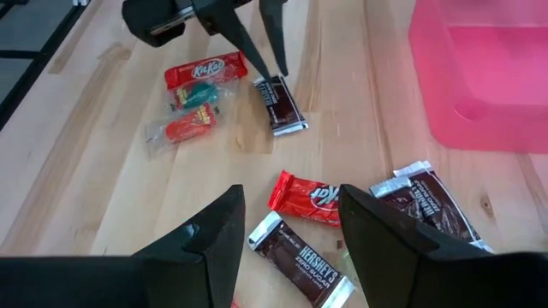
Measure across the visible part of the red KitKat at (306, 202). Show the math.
True size ≈ 3.1 cm
Edge pixels: (302, 217), (314, 180)
Apparent size = √((314 - 302)² + (217 - 180)²) = 39 px
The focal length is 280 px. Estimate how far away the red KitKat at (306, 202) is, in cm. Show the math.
Depth = focal length × true size / apparent size = 280 × 3.1 / 39 = 22.3 cm
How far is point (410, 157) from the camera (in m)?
0.240
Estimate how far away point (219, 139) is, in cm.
25.8
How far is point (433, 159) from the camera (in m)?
0.238
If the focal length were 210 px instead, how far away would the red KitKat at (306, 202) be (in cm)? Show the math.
Depth = focal length × true size / apparent size = 210 × 3.1 / 39 = 16.7 cm
